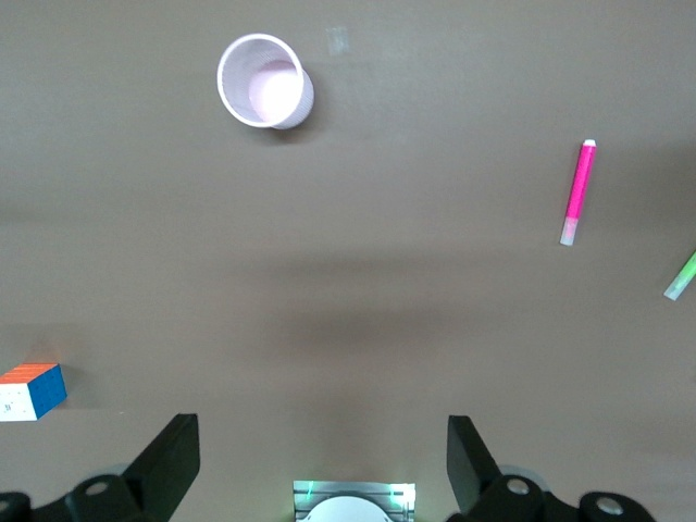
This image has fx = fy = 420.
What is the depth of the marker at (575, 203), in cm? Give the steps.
True span ~ 13.2 cm
Opposite edges: (566, 245), (590, 139)
Span in the image = sqrt((590 - 566)**2 + (245 - 139)**2) = 109 px
Distance = focal length * true span / span in the image = 420 * 13.2 / 109 = 50.9 cm
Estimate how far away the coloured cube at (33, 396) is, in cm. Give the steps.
True span ~ 8.3 cm
Opposite edges: (33, 363), (33, 419)
Span in the image = 419 - 363 = 56 px
Distance = focal length * true span / span in the image = 420 * 8.3 / 56 = 62.3 cm
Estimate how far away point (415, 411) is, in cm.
62.8
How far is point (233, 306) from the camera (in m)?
0.599
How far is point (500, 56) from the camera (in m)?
0.493
